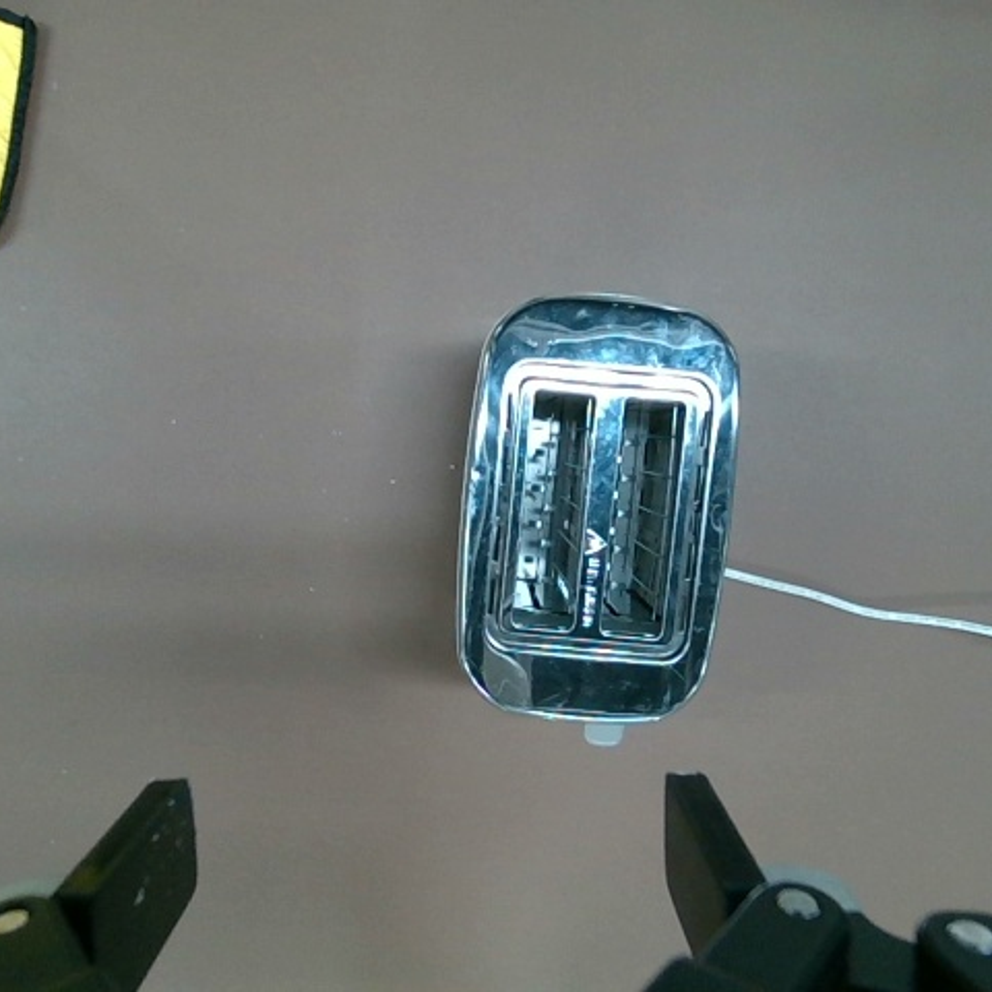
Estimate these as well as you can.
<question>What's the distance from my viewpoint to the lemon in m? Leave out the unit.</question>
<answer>Lemon not visible</answer>
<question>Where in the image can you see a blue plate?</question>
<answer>Not visible</answer>
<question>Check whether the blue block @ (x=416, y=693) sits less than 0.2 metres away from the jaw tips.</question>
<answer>No blue block visible</answer>
